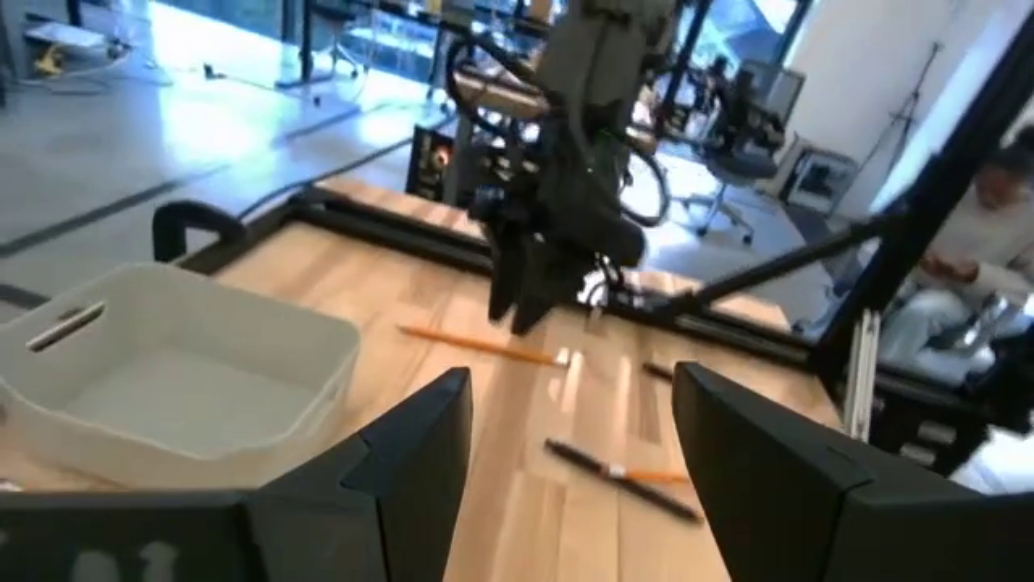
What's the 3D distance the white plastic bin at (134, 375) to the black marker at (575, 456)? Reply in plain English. The real-world distance between the white plastic bin at (134, 375) and the black marker at (575, 456) is approximately 14.1 inches.
